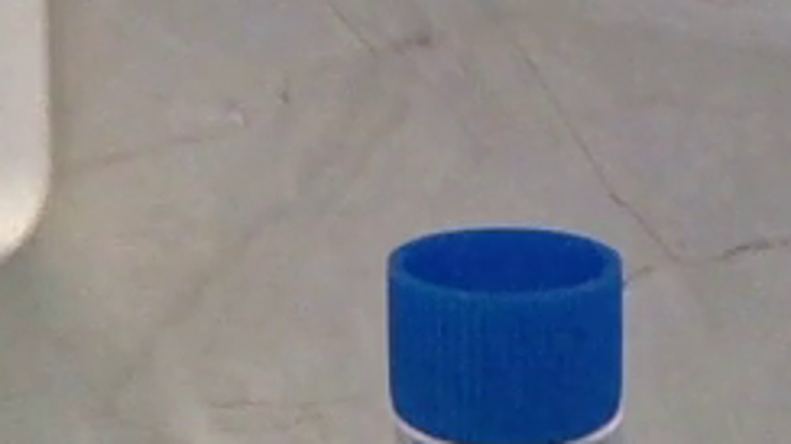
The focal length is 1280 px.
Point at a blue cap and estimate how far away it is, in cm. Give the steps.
Pixel: (507, 319)
Edge pixels: (390, 340), (620, 340)
Apparent size = 620 − 390 = 230 px
Physical size ≈ 1.4 cm
Distance from the camera = focal length × physical size ÷ apparent size = 1280 × 1.4 ÷ 230 = 7.8 cm
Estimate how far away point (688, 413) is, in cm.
20.7
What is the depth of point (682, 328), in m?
0.21
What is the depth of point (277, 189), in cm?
22.8
